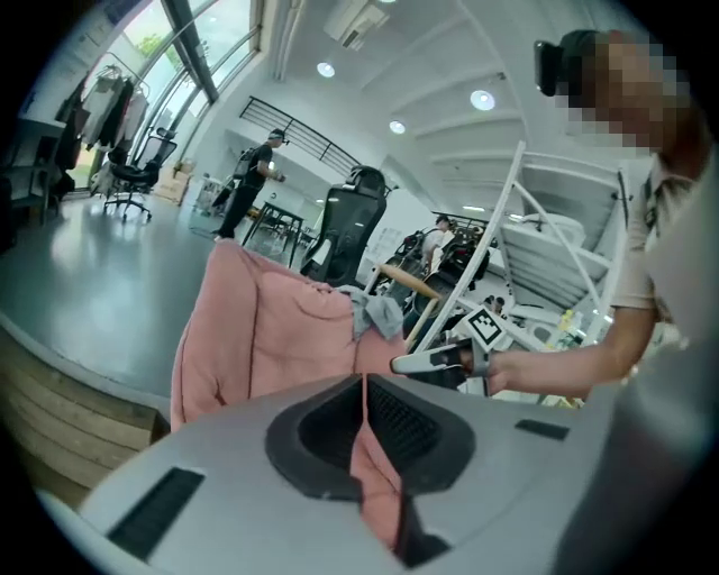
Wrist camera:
1. closer one? the surface at (230, 363) / the seat located at (270, 336)
Answer "N/A" if you can't see it.
Should be the surface at (230, 363).
